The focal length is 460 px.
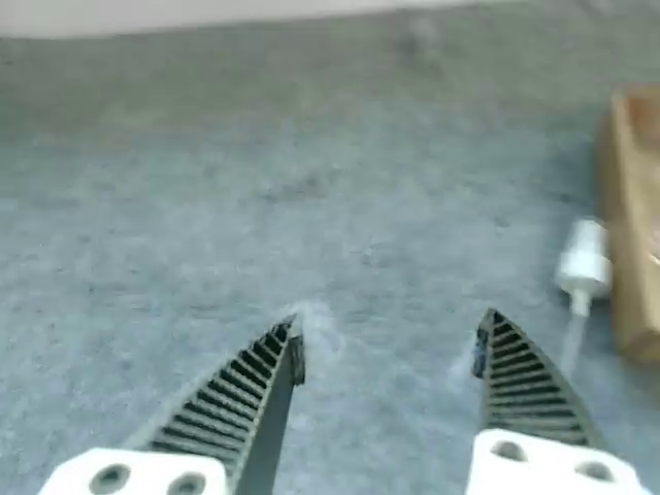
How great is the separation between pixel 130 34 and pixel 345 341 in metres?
0.35

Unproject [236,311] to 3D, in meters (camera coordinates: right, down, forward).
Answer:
(-0.056, 0.039, 0.282)

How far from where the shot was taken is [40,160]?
0.37 m

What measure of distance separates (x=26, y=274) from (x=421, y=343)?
27.0 cm

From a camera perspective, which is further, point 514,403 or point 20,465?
point 20,465

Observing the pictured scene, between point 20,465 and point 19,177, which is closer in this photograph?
point 20,465

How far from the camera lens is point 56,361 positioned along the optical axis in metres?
0.29

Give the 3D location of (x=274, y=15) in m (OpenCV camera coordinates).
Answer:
(-0.046, -0.199, 0.403)

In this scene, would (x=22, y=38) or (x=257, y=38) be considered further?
(x=22, y=38)

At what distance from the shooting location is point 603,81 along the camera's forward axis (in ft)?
1.02

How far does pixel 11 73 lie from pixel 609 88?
502 millimetres

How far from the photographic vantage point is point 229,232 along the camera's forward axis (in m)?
0.31

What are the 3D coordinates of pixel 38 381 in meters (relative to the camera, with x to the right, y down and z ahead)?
(-0.176, 0.081, 0.284)

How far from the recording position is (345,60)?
14.32 inches

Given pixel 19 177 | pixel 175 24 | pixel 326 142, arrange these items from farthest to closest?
1. pixel 175 24
2. pixel 19 177
3. pixel 326 142

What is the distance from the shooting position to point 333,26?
15.14 inches

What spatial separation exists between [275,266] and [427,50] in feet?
0.67

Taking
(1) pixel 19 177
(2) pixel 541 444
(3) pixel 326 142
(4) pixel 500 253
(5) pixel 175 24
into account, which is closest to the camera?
(2) pixel 541 444

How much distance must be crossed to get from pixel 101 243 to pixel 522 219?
0.904 feet

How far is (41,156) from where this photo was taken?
37.5 centimetres

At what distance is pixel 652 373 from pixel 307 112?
26.5cm

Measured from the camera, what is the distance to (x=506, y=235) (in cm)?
27.3

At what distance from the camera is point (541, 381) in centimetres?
9.5
